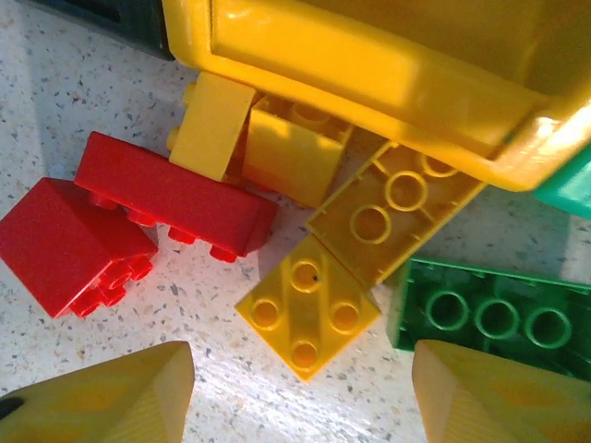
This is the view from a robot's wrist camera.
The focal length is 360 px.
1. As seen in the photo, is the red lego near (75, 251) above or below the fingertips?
above
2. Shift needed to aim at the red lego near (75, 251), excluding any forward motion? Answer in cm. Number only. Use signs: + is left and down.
[7.6, -1.1]
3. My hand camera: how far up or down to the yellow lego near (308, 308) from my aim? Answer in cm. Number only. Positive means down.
-0.3
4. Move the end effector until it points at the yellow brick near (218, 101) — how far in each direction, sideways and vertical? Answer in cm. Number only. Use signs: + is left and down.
[2.7, -5.7]
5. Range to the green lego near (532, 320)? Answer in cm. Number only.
11.6
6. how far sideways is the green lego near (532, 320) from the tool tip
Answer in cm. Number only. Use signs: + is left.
-7.5
